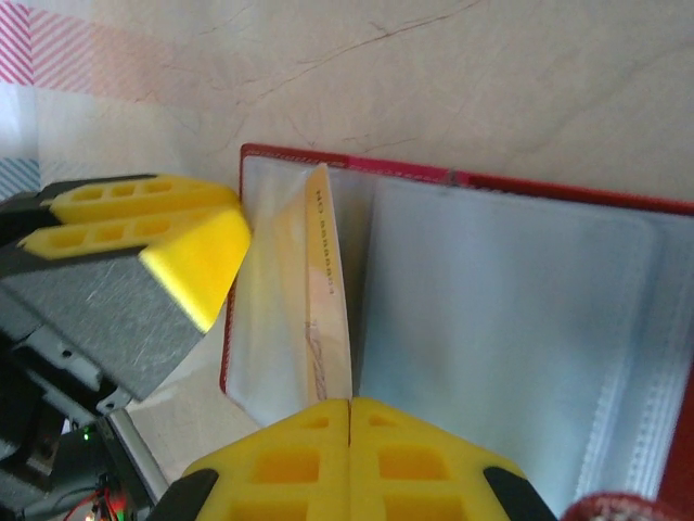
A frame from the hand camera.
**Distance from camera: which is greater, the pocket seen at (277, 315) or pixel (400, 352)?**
The pocket seen at (277, 315).

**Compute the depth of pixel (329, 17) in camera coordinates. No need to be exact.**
12 cm.

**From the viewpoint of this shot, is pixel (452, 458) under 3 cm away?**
Nope.

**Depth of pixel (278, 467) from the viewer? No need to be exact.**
7 cm.

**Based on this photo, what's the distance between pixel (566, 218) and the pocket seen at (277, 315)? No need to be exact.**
9 cm.

